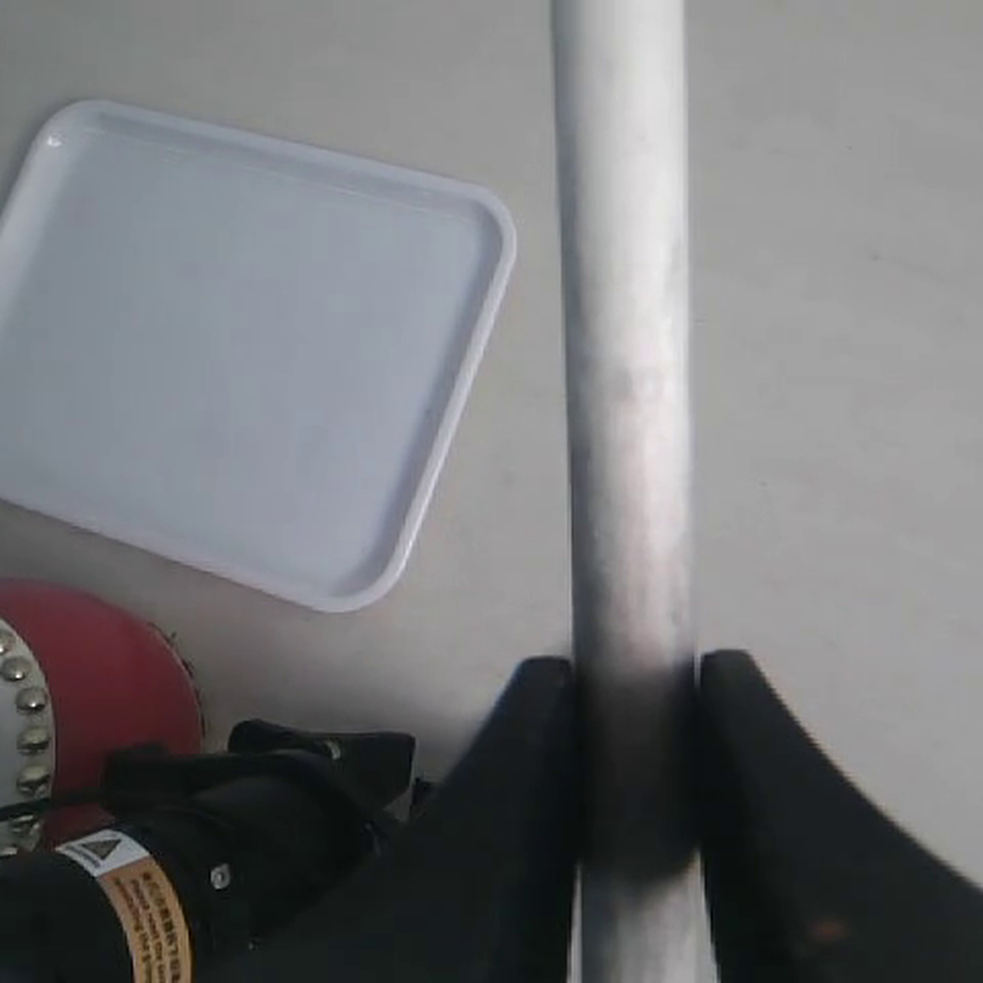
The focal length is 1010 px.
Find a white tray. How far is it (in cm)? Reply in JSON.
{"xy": [91, 392], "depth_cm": 48.0}
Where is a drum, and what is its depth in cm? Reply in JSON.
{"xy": [80, 678], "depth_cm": 37.1}
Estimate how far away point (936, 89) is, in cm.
43.1
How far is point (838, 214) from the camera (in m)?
0.427
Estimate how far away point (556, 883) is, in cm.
8.9
